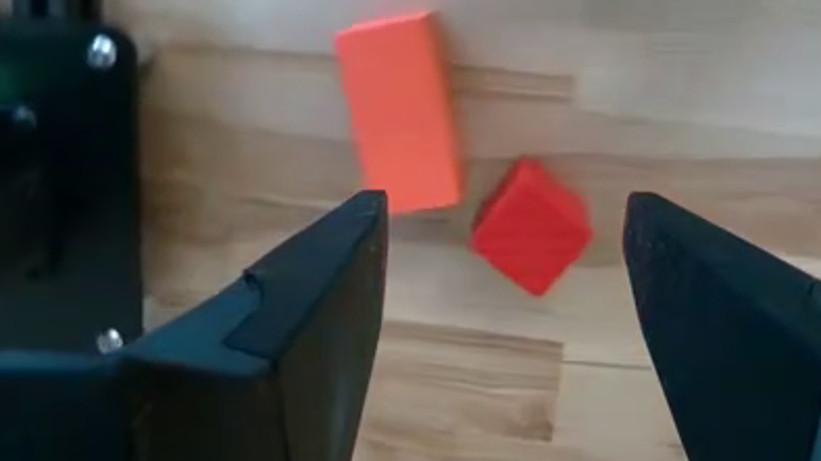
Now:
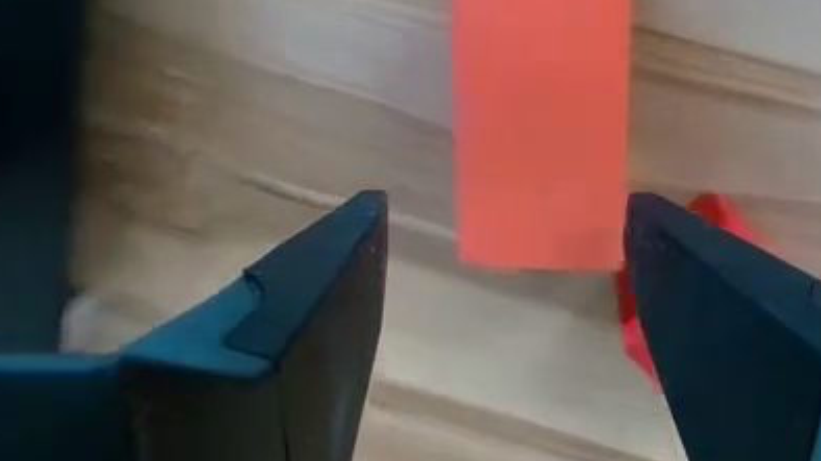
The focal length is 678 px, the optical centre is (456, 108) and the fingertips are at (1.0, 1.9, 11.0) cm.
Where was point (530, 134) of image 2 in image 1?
[393, 133]
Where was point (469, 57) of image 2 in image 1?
[353, 97]
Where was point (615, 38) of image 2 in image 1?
[433, 79]
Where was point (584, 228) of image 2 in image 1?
[431, 179]
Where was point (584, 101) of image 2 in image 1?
[418, 111]
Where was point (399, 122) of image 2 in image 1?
[328, 145]
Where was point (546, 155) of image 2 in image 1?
[404, 143]
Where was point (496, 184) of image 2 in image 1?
[381, 163]
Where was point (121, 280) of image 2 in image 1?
[171, 280]
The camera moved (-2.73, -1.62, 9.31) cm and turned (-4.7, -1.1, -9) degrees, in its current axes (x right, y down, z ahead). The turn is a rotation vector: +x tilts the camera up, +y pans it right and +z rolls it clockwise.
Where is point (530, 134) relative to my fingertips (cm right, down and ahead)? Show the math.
Match in image 1: (393, 133)
Lens distortion: small
With the camera's turn undone = (393, 133) rotated by (4.7, 1.1, 9) degrees = (407, 68)
Disparity in x = 407 − 530 = -123 px
Pixels from centre = 407 − 456 = -49 px
Depth = (focal length × move right − pixels from centre × move ahead) / disparity = (678 × (-2.73) − (-49) × 9.31) / (-123) = (-1850.94 − (-456.19)) / (-123) = -1394.75 / (-123) = 11.3 cm
Right of the camera = (x − centre x) × depth / focal length = (530 − 456) × 11.3 / 678 = 1.2 cm
Down from the camera = (y − centre y) × depth / focal length = (134 − 108) × 11.3 / 678 = 0.4 cm
From the fingertips = (right, down, depth) − fingertips = (1.2, 0.4, 11.3) − (1.0, 1.9, 11.0) = (0.2, -1.5, 0.3) cm
Between the fingers? maybe
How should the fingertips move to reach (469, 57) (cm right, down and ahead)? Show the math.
Match in image 1: (353, 97)
Lens distortion: small
With the camera's turn undone = (353, 97) rotated by (4.7, 1.1, 9) degrees = (373, 26)
Disparity in x = 373 − 469 = -96 px
Pixels from centre = 373 − 456 = -83 px
Depth = (focal length × move right − pixels from centre × move ahead) / disparity = (678 × (-2.73) − (-83) × 9.31) / (-96) = (-1850.94 − (-772.73)) / (-96) = -1078.21 / (-96) = 11.2 cm
Right of the camera = (x − centre x) × depth / focal length = (469 − 456) × 11.2 / 678 = 0.2 cm
Down from the camera = (y − centre y) × depth / focal length = (57 − 108) × 11.2 / 678 = -0.8 cm
From the fingertips = (right, down, depth) − fingertips = (0.2, -0.8, 11.2) − (1.0, 1.9, 11.0) = (-0.8, -2.7, 0.2) cm
Between the fingers? no
